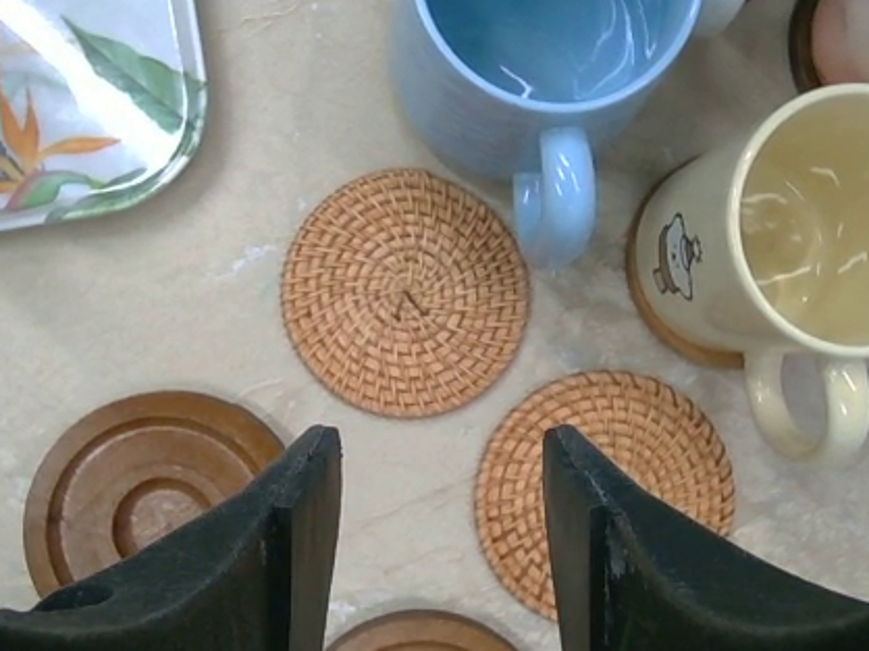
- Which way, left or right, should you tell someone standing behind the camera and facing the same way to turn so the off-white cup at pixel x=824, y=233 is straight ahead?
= right
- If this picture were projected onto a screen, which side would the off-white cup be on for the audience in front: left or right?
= right
